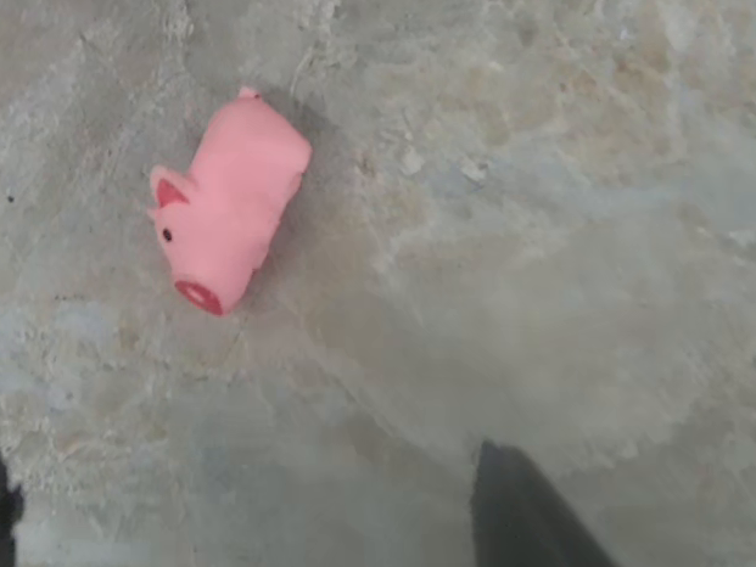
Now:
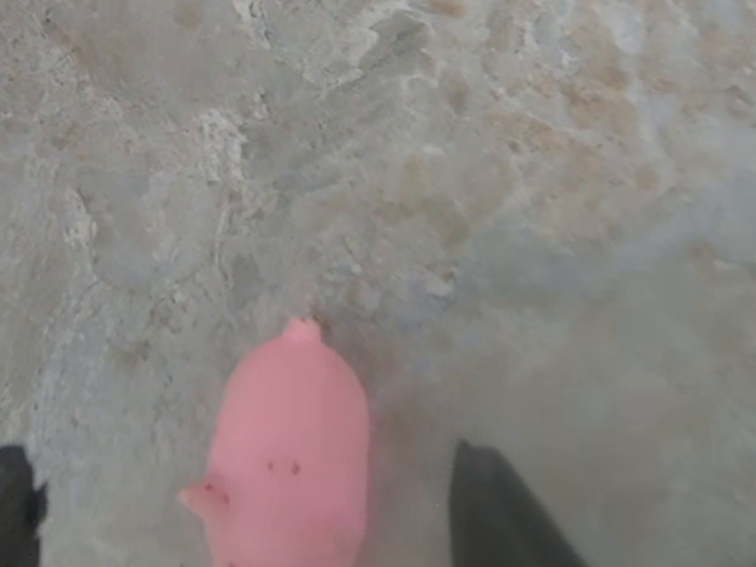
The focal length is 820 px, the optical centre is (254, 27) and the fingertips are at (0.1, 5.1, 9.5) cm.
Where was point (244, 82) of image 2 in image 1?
out of view
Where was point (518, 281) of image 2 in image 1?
[537, 188]
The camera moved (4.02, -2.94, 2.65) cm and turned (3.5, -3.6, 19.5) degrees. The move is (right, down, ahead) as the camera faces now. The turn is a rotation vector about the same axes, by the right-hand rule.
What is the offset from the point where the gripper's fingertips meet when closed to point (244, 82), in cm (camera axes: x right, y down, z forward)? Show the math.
Same point in image 1: out of view, so can't triangulate
Depth by eye ≈ 21.6 cm
Right of the camera ≈ -0.3 cm
Down from the camera ≈ 1.3 cm
Offset = (right, down, depth) - fingertips = (-0.3, 1.3, 21.6) - (0.1, 5.1, 9.5) = (-0.4, -3.8, 12.1) cm
Would closing now pinch that exact spot? no
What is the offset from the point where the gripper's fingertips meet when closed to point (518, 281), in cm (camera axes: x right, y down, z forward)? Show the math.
Same point in image 1: (537, 188)
Lens distortion: small
Without the rotation = (537, 188) rotated by (-3.5, 3.6, -19.5) degrees = (646, 128)
Disparity in y = 128 - 281 = -153 px
Pixels from centre = 128 - 27 = 101 px
Depth = (focal length × move down - pixels from centre × move ahead) / disparity = (820 × (-2.94) - 101 × 2.65) / (-153) = (-2410.8 - 267.65) / (-153) = -2678.45 / (-153) = 17.5 cm
Right of the camera ≈ 5.6 cm
Down from the camera ≈ 5.1 cm
Offset = (right, down, depth) - fingertips = (5.6, 5.1, 17.5) - (0.1, 5.1, 9.5) = (5.5, 0.0, 8.0) cm
Would closing now pinch that exact spot? no
